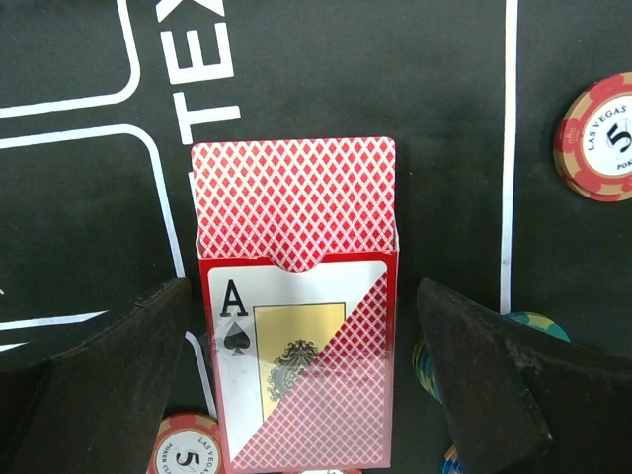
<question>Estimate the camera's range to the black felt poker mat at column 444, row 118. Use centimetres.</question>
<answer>13.5 cm</answer>
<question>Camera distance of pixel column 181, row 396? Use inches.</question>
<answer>6.5 in</answer>
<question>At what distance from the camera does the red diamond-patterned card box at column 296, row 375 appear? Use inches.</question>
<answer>5.4 in</answer>
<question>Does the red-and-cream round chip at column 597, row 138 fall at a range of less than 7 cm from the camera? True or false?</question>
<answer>false</answer>
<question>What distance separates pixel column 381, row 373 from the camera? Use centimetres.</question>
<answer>13.8 cm</answer>
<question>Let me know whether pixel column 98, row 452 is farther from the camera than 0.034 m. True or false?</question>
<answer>true</answer>
